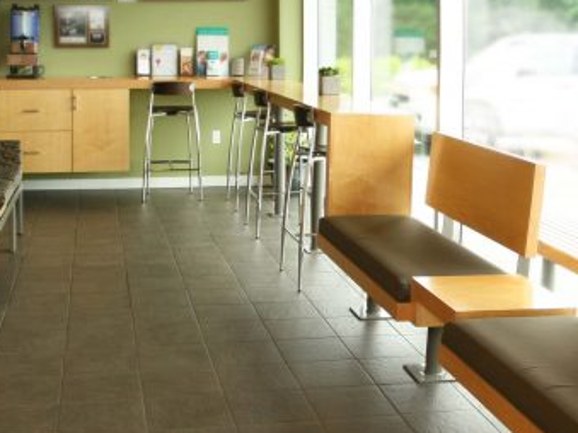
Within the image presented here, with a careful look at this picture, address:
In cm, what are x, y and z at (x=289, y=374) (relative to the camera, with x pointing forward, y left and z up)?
(467, 0, -64)

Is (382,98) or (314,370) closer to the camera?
(314,370)

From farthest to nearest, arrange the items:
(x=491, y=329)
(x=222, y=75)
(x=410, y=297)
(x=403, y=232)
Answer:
1. (x=222, y=75)
2. (x=403, y=232)
3. (x=410, y=297)
4. (x=491, y=329)

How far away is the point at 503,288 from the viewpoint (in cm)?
409

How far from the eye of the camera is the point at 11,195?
22.7ft

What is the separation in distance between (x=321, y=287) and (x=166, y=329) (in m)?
1.11

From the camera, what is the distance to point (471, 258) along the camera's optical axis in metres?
4.63

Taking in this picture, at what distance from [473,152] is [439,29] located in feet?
5.09

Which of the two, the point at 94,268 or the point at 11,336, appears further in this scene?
the point at 94,268

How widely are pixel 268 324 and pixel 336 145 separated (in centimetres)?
96

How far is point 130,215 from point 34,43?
2.00m

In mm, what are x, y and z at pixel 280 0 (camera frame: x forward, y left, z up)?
(10009, 73, 1871)

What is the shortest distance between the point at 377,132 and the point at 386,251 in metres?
1.14

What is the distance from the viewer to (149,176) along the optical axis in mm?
9939

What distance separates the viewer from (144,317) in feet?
18.3

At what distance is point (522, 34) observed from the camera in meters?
5.39

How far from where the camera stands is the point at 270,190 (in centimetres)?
969

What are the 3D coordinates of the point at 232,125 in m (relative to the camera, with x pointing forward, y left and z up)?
(9.78, 0.47, 0.77)

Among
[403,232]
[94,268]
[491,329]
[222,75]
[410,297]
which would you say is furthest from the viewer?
[222,75]

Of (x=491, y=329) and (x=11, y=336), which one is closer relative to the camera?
(x=491, y=329)

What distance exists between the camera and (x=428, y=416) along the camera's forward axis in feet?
13.6

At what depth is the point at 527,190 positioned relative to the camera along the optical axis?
434 cm

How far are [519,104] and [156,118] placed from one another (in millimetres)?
5201
